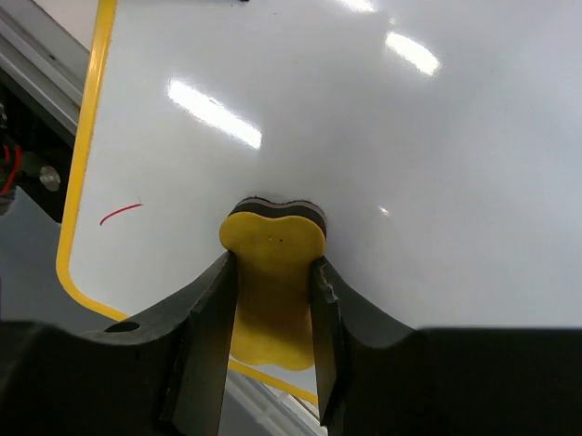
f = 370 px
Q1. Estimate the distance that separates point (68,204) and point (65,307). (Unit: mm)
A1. 219

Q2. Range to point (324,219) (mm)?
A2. 143

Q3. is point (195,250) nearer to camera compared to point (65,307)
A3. Yep.

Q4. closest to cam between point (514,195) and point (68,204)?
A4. point (514,195)

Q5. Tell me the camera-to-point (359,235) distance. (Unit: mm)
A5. 148

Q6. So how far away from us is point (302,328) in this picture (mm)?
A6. 150

